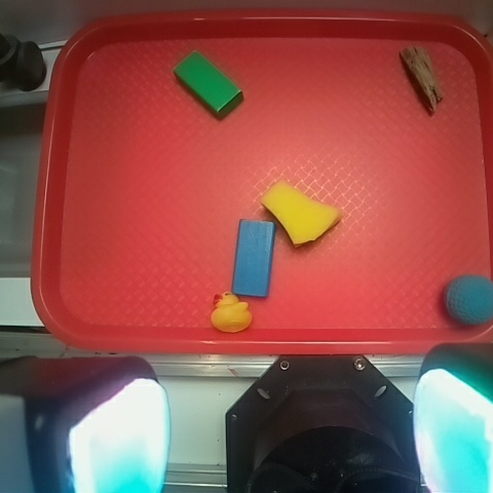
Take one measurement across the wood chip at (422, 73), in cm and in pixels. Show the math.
Real size ~ 6.0 cm
Endpoints: (409, 47), (437, 104)
Apparent size = sqrt((437 - 409)**2 + (104 - 47)**2) = 64 px
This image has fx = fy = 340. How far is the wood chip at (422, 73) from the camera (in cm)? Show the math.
Distance from the camera = focal length * real size / apparent size = 340 * 6.0 / 64 = 31.9 cm
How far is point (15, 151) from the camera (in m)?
0.332
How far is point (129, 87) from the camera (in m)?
0.318
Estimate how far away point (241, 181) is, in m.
0.309
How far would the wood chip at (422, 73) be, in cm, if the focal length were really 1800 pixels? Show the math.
Distance from the camera = focal length * real size / apparent size = 1800 * 6.0 / 64 = 168.8 cm
